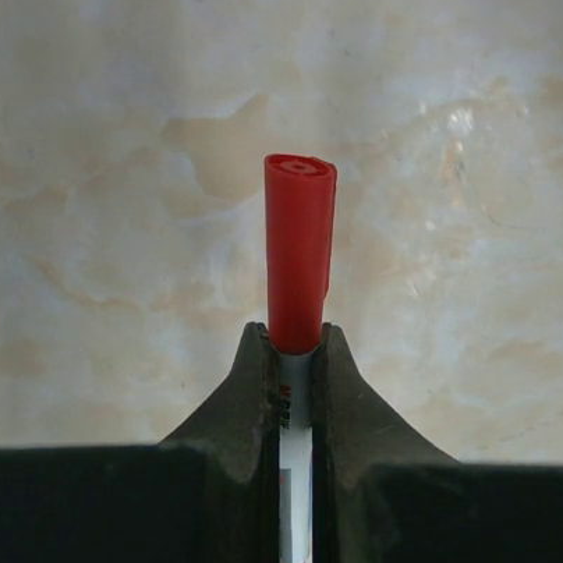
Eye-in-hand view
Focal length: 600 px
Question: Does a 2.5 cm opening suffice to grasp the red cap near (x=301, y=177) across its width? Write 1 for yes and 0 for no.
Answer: 1

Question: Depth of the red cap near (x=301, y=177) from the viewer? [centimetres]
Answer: 9.7

